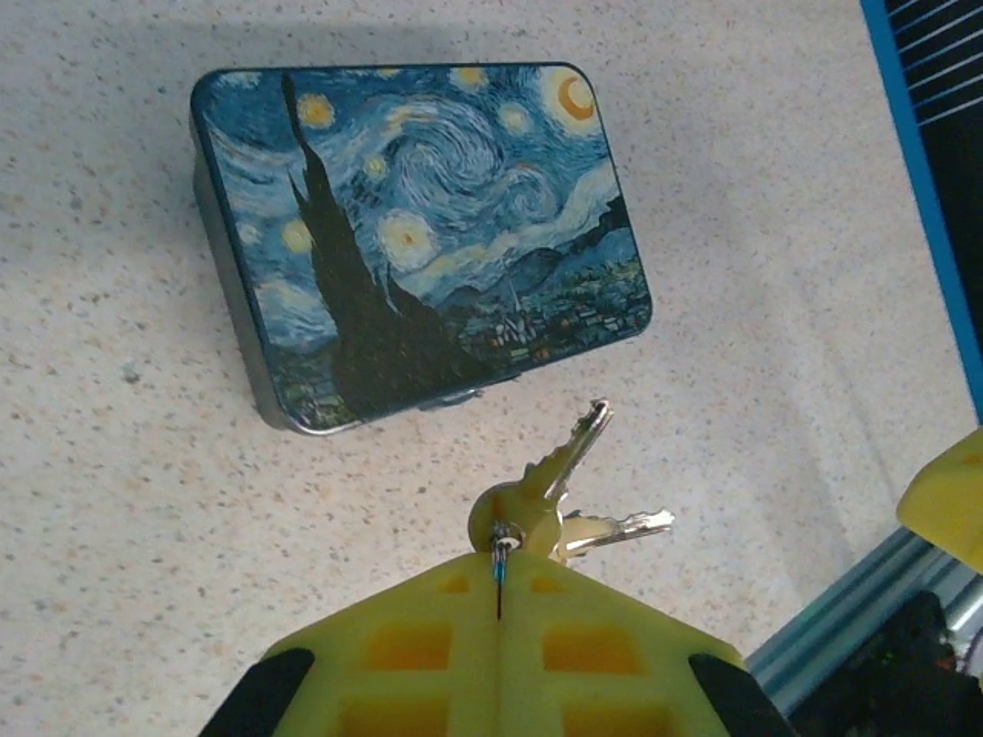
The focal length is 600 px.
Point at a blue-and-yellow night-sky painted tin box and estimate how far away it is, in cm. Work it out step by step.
Location: (421, 237)
Edges: (373, 68), (465, 392)
Apparent span = √((465 − 373)² + (392 − 68)²) = 337 px
Real span ≈ 12.7 cm
Distance from the camera = focal length × real span ÷ apparent span = 600 × 12.7 ÷ 337 = 22.6 cm
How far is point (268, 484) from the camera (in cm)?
26.2
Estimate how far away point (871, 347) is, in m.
0.492
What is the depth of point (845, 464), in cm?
45.8
